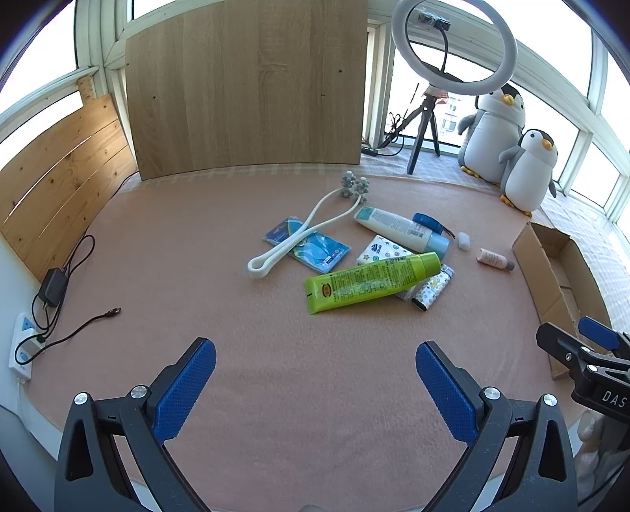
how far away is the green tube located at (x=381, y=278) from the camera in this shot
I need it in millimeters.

262 mm.

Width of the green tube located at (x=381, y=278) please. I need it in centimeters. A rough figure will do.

4 cm.

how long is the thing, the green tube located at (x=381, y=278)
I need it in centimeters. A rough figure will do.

16 cm.

